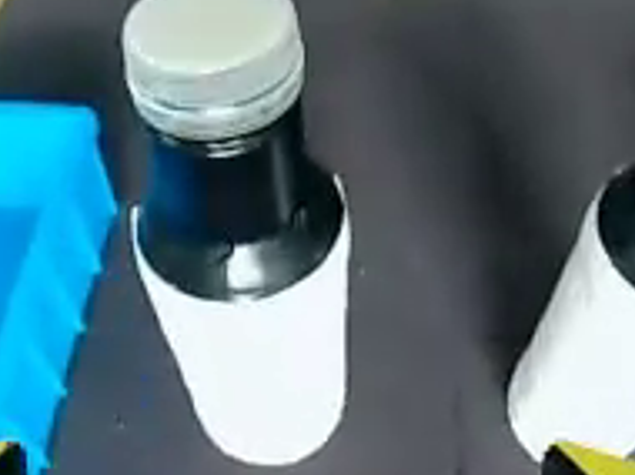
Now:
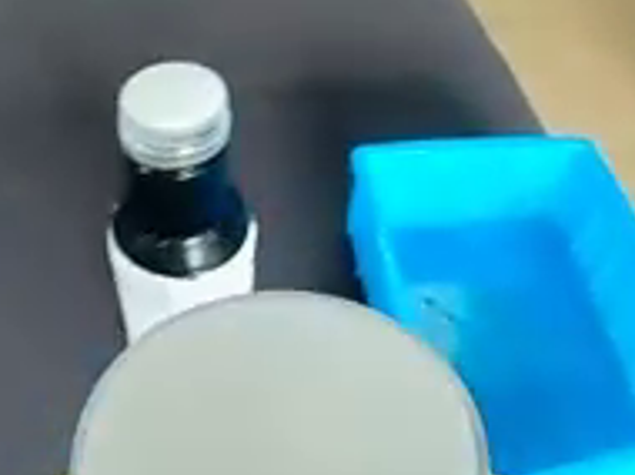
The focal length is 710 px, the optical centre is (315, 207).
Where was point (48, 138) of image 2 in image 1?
[362, 85]
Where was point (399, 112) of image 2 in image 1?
out of view
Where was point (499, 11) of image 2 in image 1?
out of view
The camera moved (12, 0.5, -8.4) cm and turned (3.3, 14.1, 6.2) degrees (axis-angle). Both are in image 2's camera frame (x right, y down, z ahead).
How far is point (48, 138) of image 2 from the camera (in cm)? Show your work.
Match in image 1: (362, 85)
Lens distortion: too large to triangulate
Estimated depth ≈ 51.3 cm
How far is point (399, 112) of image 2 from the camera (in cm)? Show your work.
Match in image 1: out of view, so can't triangulate
Estimated depth ≈ 56.7 cm
